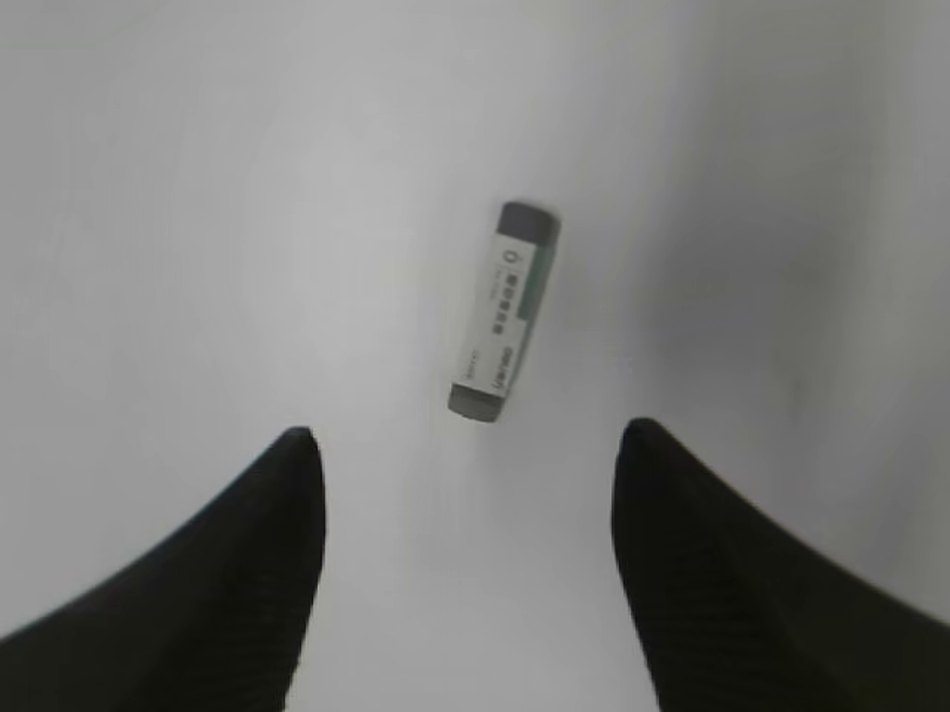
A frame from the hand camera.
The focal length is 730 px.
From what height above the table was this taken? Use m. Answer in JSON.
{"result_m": 0.204}
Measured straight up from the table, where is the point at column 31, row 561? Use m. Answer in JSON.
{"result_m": 0.000}
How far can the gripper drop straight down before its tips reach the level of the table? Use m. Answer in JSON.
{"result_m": 0.092}
